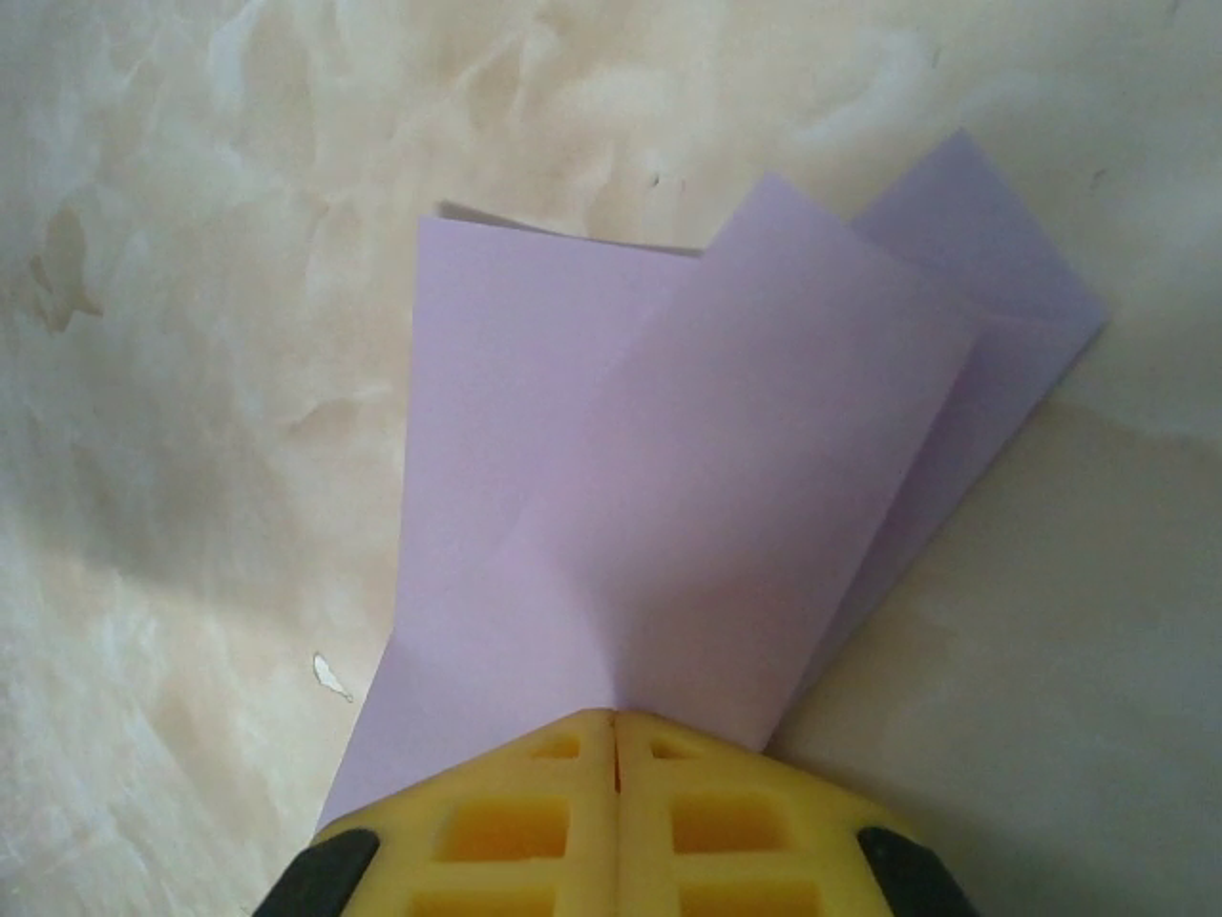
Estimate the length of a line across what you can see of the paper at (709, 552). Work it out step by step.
Actual span ≈ 5.3 cm
Edges: (663, 255), (738, 740)
Span in the image = sqrt((738 - 663)^2 + (740 - 255)^2) = 491 px
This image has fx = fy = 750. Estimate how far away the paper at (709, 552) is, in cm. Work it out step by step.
Depth = focal length * actual span / span in the image = 750 * 5.3 / 491 = 8.1 cm
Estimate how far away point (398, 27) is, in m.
0.098
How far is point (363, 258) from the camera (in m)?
0.110
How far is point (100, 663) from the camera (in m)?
0.212
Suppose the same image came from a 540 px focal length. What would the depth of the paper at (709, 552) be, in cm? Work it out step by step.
Depth = focal length * actual span / span in the image = 540 * 5.3 / 491 = 5.8 cm
